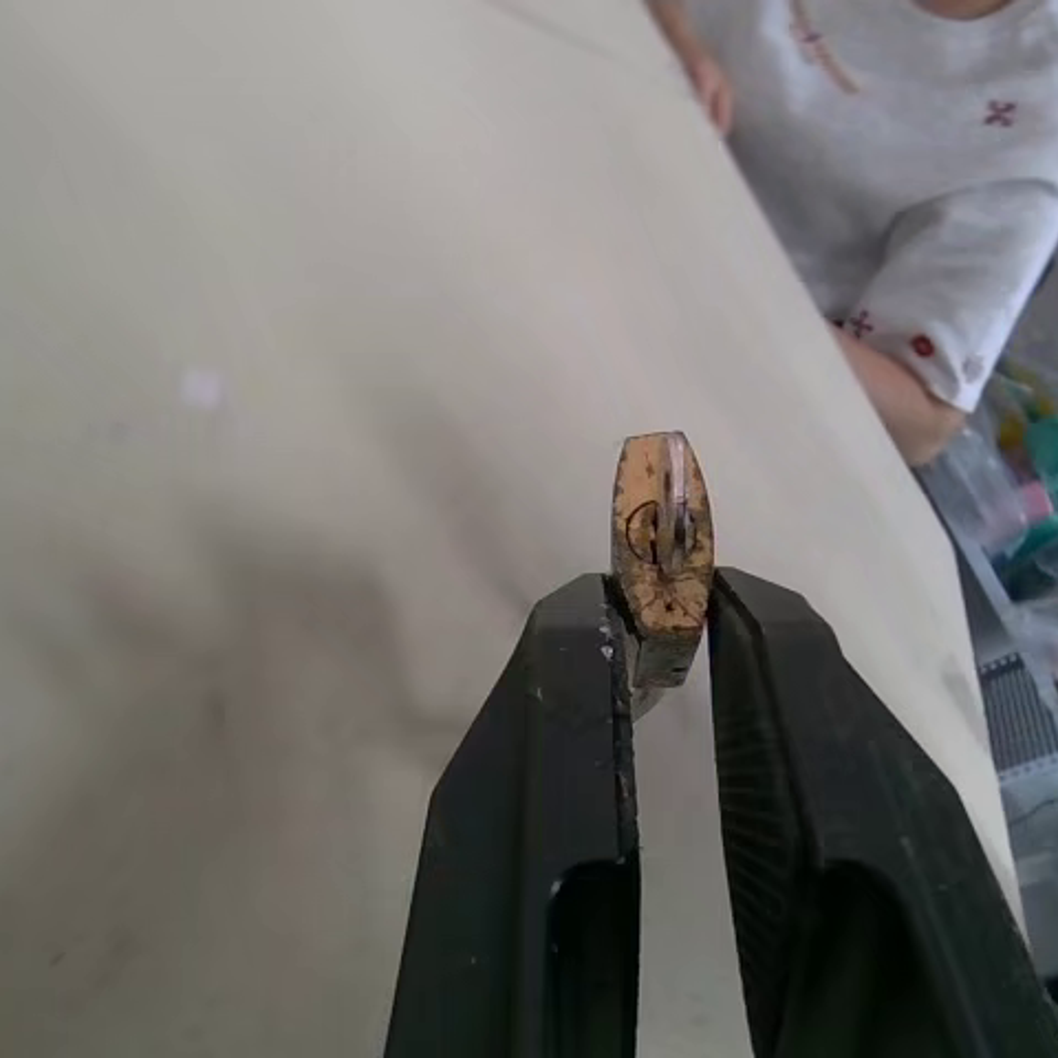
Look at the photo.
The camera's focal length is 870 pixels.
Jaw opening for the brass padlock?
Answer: 1.1 centimeters
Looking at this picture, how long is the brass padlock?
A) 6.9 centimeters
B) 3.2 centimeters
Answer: B)
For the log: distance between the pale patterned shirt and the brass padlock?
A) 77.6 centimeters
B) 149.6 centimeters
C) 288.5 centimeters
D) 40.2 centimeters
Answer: A)
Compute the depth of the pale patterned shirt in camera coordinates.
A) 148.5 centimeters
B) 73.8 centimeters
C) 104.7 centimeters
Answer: B)
